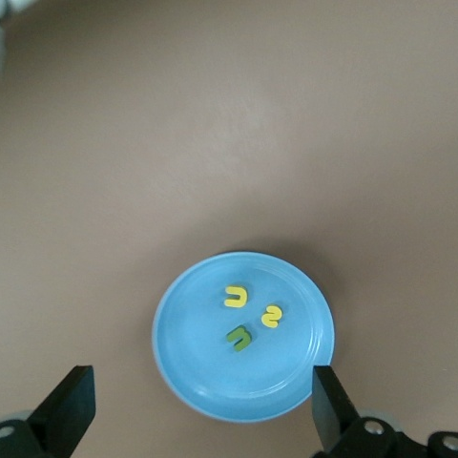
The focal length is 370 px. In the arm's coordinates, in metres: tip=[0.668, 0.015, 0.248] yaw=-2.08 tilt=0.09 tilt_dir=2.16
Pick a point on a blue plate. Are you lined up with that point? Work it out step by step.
Blue plate: pixel (237, 357)
Where the gripper would land: (227, 254)
Error right in the image ≈ 0.008 m
Error up in the image ≈ -0.124 m
Image right, in the arm's axes = (cos(yaw), sin(yaw)) = (cos(-2.08), sin(-2.08)) = (-0.487, -0.873)
Image up, in the arm's axes = (-sin(yaw), cos(yaw)) = (0.873, -0.487)
Move = error right × image right + error up × image up = 0.008 × (-0.487, -0.873) + (-0.124) × (0.873, -0.487) = (-0.112, 0.053) m
Target = tip + move = (0.668, 0.015) + (-0.112, 0.053) = (0.556, 0.068) m
Length of the move = √((-0.112)² + 0.053²) = 0.124 m
Lined up (within 0.02 m)? 0.124 ≥ 0.02, so no
